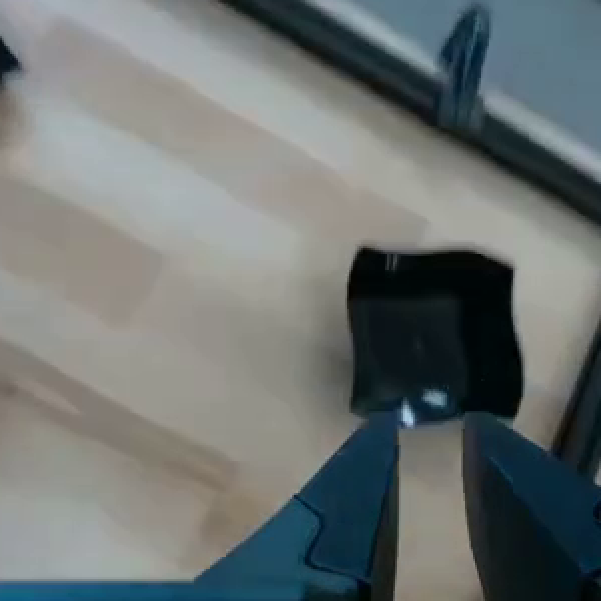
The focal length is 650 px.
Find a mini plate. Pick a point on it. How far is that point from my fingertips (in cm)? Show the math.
Where the fingertips would meet: at (447, 449), depth: about 10.9 cm
Mini plate: at (434, 342), depth: about 31.9 cm
Forward = object depth - fingertip depth = 31.9 - 10.9 = 21.0 cm
Right of the fingertips: about 1.4 cm
Down from the fingertips: about -1.7 cm
Distance = sqrt(forward^2 + right^2 + down^2) = sqrt(21.0^2 + 1.4^2 + (-1.7)^2) = 21.1 cm
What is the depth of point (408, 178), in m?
0.369
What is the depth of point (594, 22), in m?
1.445
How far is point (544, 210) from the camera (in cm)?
38.6
